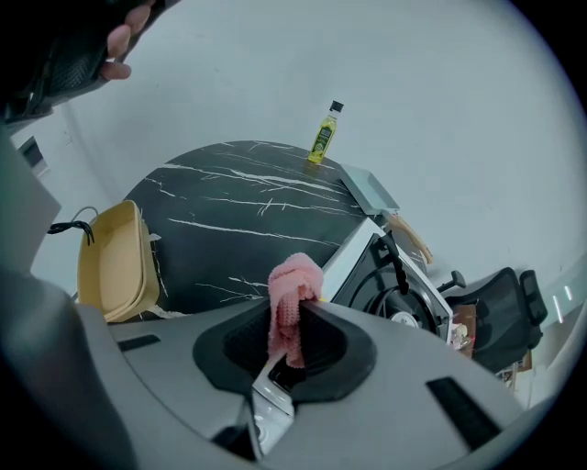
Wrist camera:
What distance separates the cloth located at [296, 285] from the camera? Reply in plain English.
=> The cloth located at [296, 285] sits 9.3 centimeters from the camera.
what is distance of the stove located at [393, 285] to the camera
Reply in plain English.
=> The stove located at [393, 285] sits 14.4 centimeters from the camera.
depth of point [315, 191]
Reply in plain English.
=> Point [315, 191] lies at roughly 35.3 centimeters from the camera.
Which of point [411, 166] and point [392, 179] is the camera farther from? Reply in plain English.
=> Comparing point [392, 179] and point [411, 166], the more distant object is point [392, 179].
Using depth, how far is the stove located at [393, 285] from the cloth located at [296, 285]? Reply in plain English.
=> Straight-line distance, the stove located at [393, 285] to the cloth located at [296, 285]: 13.8 centimeters.
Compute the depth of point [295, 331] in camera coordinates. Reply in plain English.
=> Point [295, 331] lies at roughly 8.9 centimeters from the camera.
